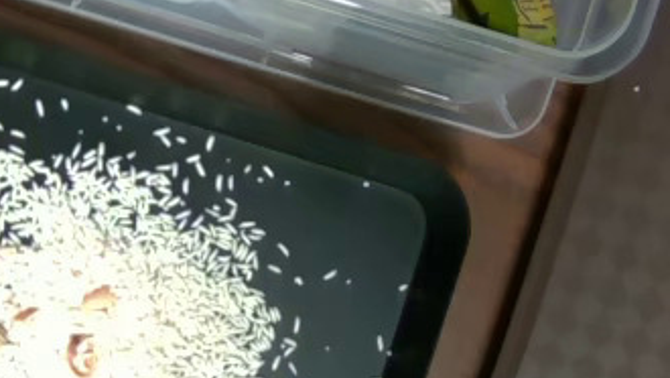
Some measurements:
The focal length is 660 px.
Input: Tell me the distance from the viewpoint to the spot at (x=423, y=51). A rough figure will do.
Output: About 22 centimetres.
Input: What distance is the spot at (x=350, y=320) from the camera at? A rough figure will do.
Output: About 28 centimetres.
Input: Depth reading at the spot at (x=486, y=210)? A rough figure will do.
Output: About 29 centimetres.
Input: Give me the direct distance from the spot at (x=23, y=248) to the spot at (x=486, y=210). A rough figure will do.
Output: About 20 centimetres.
